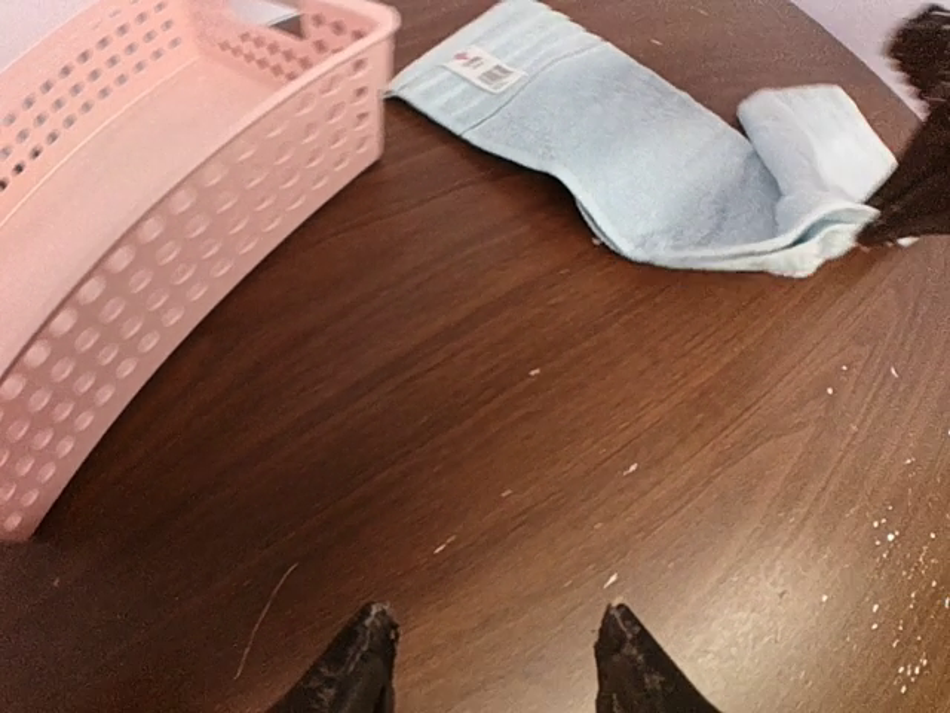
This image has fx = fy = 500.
**Which way should the blue towel at (670, 164) be pushed to move it toward the middle of the photo, right or left?
a) left
b) right**
a) left

**Going by the picture, should the basket at (178, 223) be shifted right or left to make it more off-centre?
a) right
b) left**
b) left

